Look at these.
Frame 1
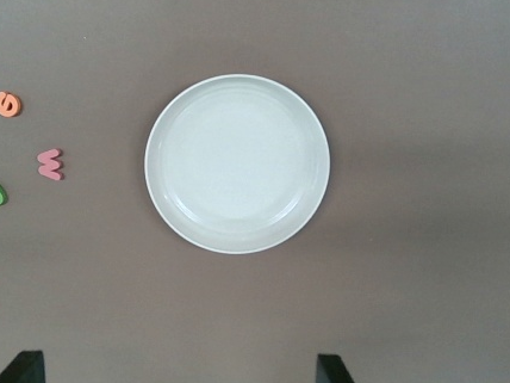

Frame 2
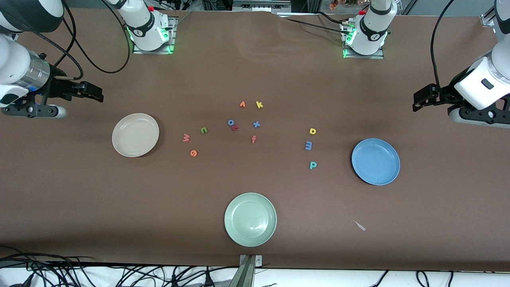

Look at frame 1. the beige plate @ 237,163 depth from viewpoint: 51.5cm
